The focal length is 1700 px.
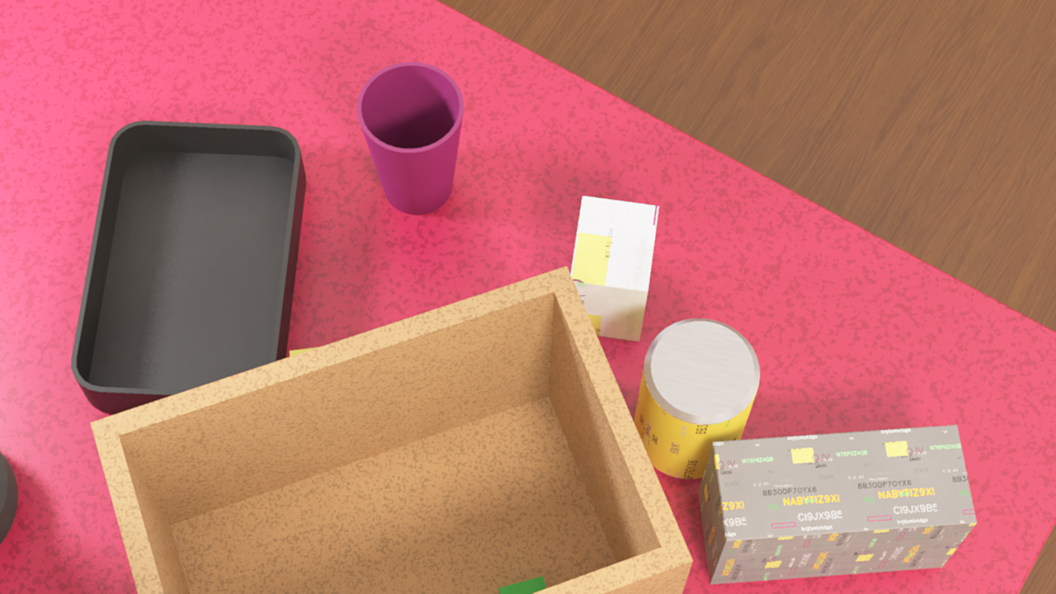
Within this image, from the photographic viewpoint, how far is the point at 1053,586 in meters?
1.934

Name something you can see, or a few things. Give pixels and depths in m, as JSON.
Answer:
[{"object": "box", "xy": [614, 264], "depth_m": 1.144}, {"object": "tray", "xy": [188, 260], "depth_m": 1.231}]

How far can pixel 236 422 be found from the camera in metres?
1.037

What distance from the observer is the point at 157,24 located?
4.344ft

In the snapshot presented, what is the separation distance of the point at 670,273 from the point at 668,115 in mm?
997

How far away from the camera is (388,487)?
3.795ft

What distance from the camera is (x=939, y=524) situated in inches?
41.41

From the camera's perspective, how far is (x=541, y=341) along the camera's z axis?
1098 mm

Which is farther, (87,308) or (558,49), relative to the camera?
(558,49)

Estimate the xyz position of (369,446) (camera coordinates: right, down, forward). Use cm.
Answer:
(-10.8, 10.1, 114.9)

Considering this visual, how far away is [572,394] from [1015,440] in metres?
0.324

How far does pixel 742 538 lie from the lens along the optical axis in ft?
3.434

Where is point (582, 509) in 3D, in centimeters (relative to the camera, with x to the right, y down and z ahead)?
(3.7, 14.4, 115.1)

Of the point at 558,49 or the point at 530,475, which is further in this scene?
the point at 558,49

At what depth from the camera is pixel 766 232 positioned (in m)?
1.249

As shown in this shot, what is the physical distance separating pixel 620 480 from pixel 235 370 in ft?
1.043

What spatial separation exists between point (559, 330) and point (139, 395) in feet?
0.981
